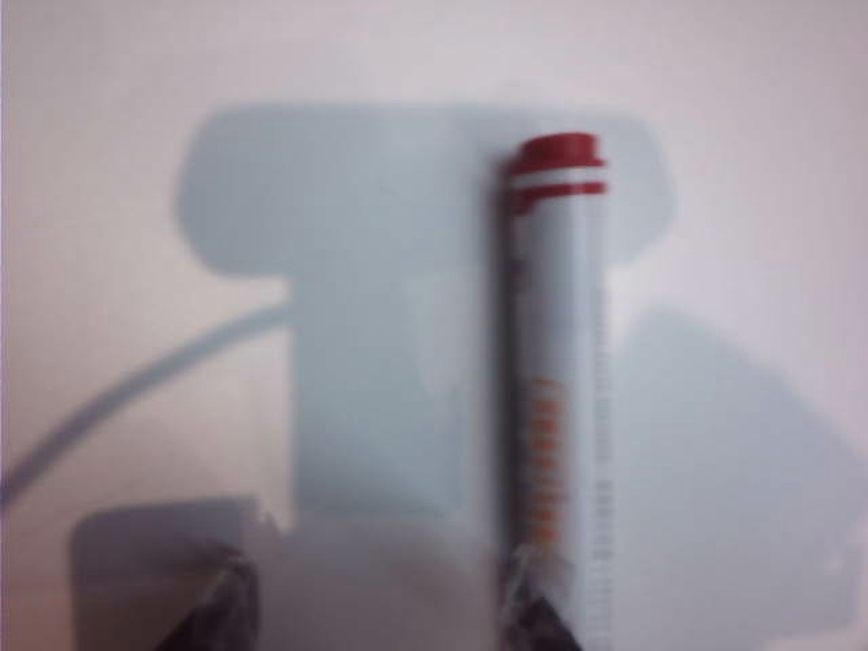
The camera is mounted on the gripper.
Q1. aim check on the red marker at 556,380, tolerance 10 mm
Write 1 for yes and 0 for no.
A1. 0

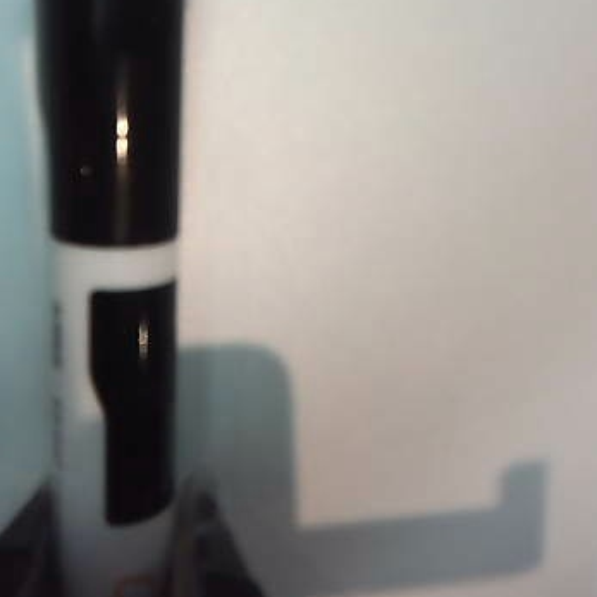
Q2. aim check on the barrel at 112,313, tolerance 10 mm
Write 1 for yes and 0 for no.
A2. 0

